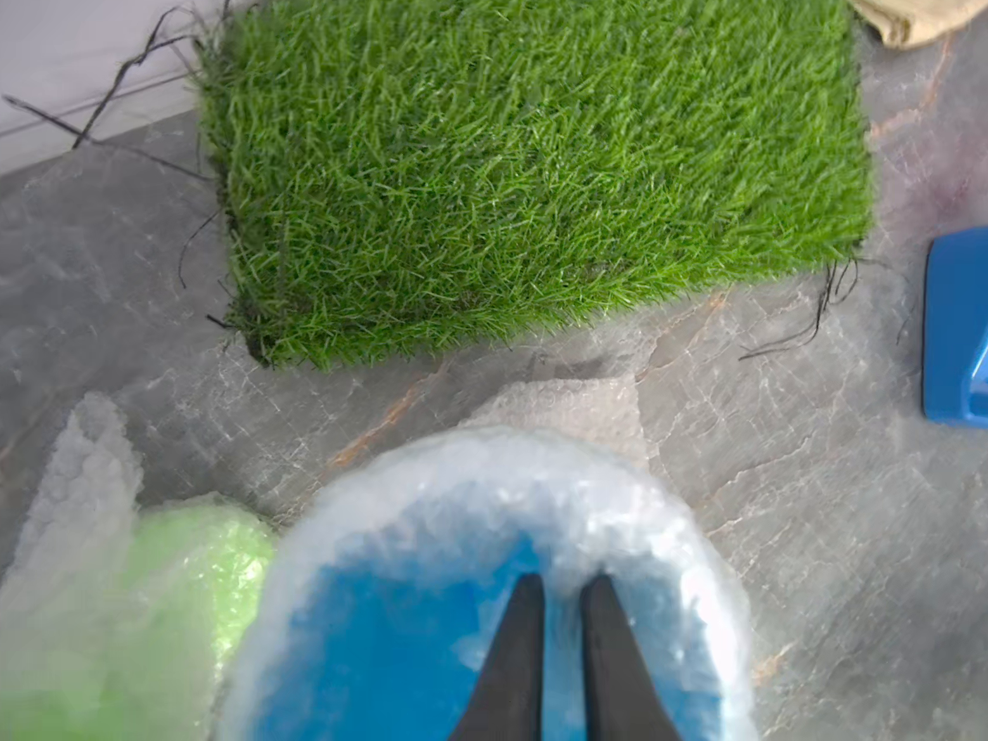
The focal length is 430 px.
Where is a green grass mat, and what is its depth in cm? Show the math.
Location: (532, 164)
Endpoints: (221, 192), (860, 95)
Span in pixels = sqrt((860 - 221)**2 + (192 - 95)**2) = 646 px
True span ~ 32.5 cm
Depth = focal length * true span / span in pixels = 430 * 32.5 / 646 = 21.6 cm
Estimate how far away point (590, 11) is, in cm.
21.7
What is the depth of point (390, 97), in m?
0.19
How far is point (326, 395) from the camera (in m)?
0.23
